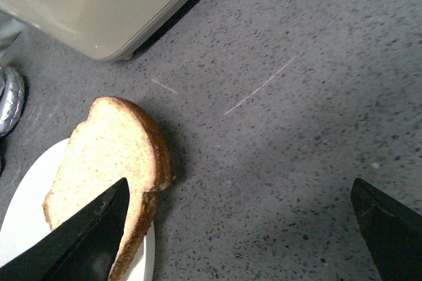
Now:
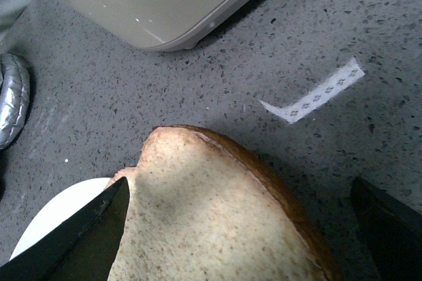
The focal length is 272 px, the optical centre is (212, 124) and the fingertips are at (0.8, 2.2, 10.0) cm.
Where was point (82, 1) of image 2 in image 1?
[58, 35]
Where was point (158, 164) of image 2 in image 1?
[97, 117]
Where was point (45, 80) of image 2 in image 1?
[36, 85]
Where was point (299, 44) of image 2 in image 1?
[182, 54]
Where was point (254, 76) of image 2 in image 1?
[160, 74]
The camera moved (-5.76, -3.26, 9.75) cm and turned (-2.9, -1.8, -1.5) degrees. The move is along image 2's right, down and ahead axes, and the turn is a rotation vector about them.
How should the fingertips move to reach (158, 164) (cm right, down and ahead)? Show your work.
In image 1: (97, 117)
Lens distortion: small
With the camera's turn undone = (97, 117) rotated by (2.9, 1.8, 1.5) degrees = (107, 100)
Shift in y = 100 − 164 = -64 px
Pixels from centre = 100 − 124 = -24 px
Depth = (focal length × move down − pixels from centre × move ahead) ÷ shift = (272 × (-3.26) − (-24) × 9.75) ÷ (-64) = (-886.72 − (-234)) ÷ (-64) = -652.72 ÷ (-64) = 10.2 cm
Right of the camera = (x − centre x) × depth ÷ focal length = (158 − 212) × 10.2 ÷ 272 = -2.0 cm
Down from the camera = (y − centre y) × depth ÷ focal length = (164 − 124) × 10.2 ÷ 272 = 1.5 cm
From the fingertips = (right, down, depth) − fingertips = (-2.0, 1.5, 10.2) − (0.8, 2.2, 10.0) = (-2.8, -0.7, 0.2) cm
Between the fingers? maybe
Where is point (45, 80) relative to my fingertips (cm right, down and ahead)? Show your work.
In image 1: (36, 85)
Lens distortion: small
With the camera's turn undone = (36, 85) rotated by (2.9, 1.8, 1.5) degrees = (48, 67)
Shift in y = 67 − 80 = -13 px
Pixels from centre = 67 − 124 = -57 px
Depth = (focal length × move down − pixels from centre × move ahead) ÷ shift = (272 × (-3.26) − (-57) × 9.75) ÷ (-13) = (-886.72 − (-555.75)) ÷ (-13) = -330.97 ÷ (-13) = 25.5 cm
Right of the camera = (x − centre x) × depth ÷ focal length = (45 − 212) × 25.5 ÷ 272 = -15.7 cm
Down from the camera = (y − centre y) × depth ÷ focal length = (80 − 124) × 25.5 ÷ 272 = -4.1 cm
From the fingertips = (right, down, depth) − fingertips = (-15.7, -4.1, 25.5) − (0.8, 2.2, 10.0) = (-16.5, -6.3, 15.5) cm
Between the fingers? no
